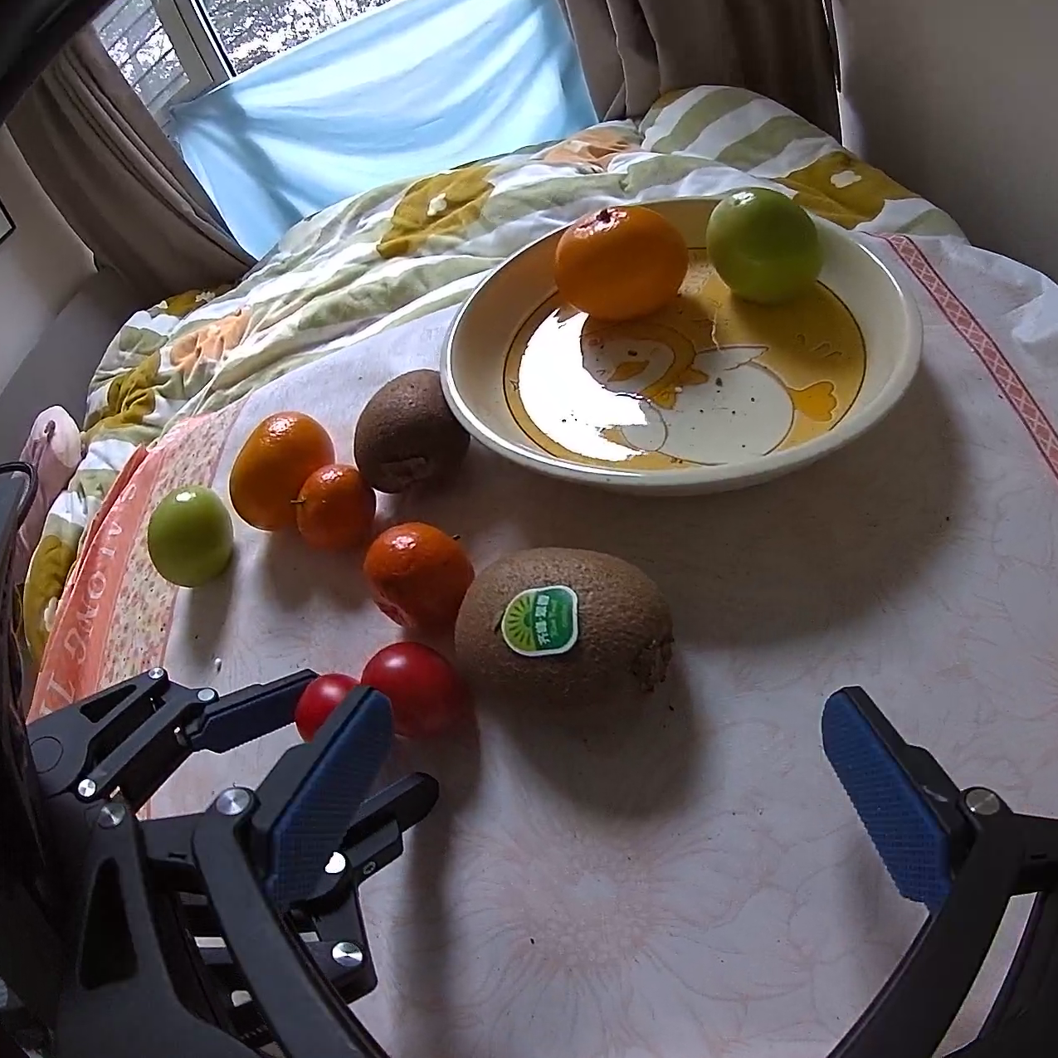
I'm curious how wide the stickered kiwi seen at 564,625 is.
It's about 1.6 in across.

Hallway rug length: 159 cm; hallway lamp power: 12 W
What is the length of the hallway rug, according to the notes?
The hallway rug is 159 cm long.

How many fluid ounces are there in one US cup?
There are 8 US fluid ounces in one US cup.

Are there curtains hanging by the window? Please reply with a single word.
Yes

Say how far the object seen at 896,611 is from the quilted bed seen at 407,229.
I get 38.1 in.

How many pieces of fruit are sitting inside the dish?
There are two pieces of fruit in the dish.

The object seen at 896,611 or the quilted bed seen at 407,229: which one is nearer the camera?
Closer: the object seen at 896,611

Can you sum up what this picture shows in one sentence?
Black gripper fingers with blue pads reach over a cloth-covered surface scattered with fruit and small red tomatoes, with a cartoon-decorated dish, a patterned quilt and a window behind.

